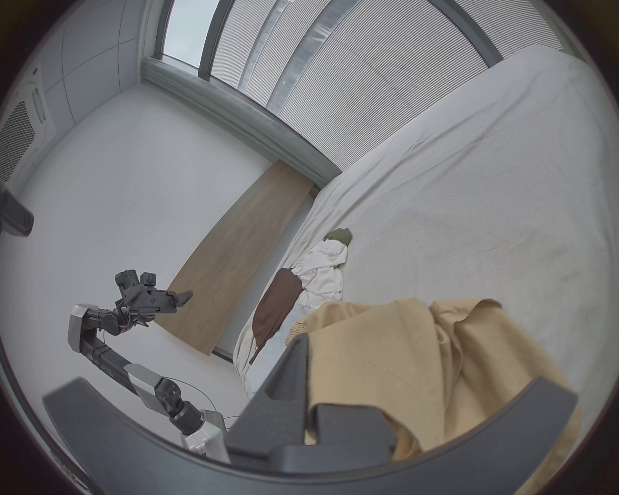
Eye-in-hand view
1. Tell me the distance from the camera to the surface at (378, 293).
314 mm
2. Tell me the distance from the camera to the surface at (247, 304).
974 mm
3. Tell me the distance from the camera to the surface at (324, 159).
1237 mm
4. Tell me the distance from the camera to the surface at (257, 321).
613 mm
